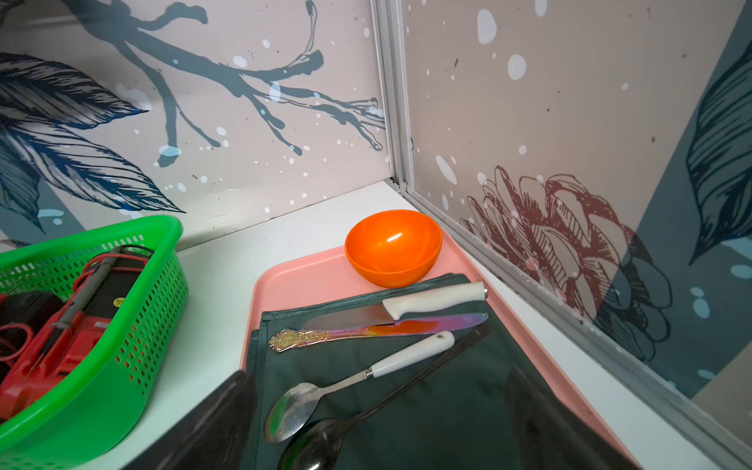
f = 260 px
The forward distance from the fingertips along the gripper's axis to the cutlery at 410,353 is 10.6 centimetres.
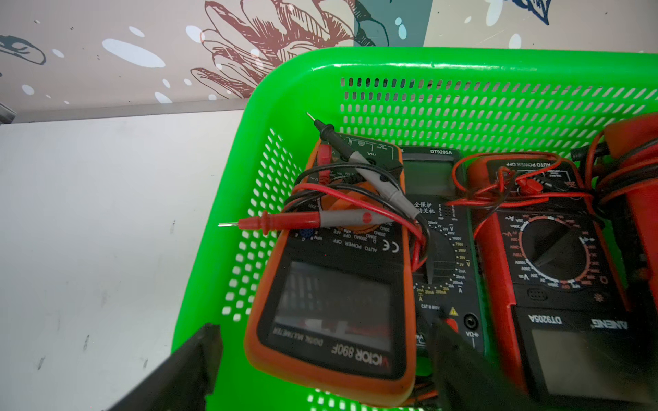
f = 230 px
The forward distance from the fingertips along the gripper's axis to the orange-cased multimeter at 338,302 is 2.3 centimetres.
